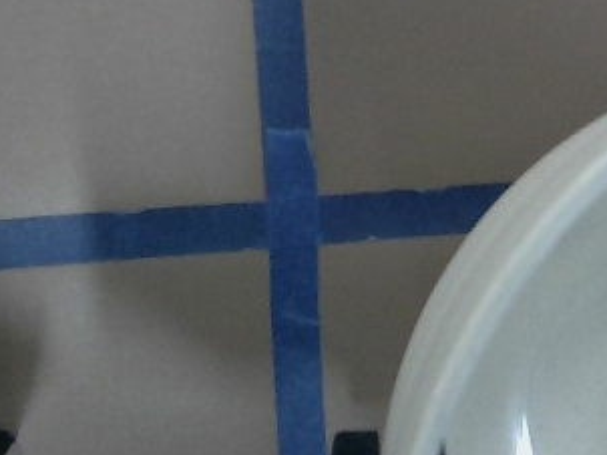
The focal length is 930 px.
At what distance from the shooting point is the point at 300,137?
18.7cm

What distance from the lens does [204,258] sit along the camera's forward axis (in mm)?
191

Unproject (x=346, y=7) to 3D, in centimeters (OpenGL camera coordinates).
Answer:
(0.9, 4.4, -18.3)

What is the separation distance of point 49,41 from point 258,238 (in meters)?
0.057

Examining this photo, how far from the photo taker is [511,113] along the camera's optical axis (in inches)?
7.43

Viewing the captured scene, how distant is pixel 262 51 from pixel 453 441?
0.289 feet

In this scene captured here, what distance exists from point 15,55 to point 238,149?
0.156ft

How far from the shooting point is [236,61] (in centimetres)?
18.4

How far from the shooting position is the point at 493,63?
187 mm

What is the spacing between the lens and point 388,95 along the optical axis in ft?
0.612

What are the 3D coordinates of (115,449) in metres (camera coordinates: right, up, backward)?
(-0.039, -0.046, -0.197)

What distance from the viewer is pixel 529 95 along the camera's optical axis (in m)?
0.188

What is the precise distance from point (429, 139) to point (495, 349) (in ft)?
0.150

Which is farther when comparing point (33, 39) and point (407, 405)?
point (33, 39)

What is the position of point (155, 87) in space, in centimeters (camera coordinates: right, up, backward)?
(-2.9, 2.8, -18.4)

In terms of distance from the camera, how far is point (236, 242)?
19.1 cm

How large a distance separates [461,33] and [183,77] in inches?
2.22

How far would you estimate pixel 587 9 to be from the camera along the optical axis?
0.186 metres

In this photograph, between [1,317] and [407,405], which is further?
[1,317]

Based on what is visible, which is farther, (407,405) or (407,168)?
(407,168)

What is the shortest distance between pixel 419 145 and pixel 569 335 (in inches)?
2.10
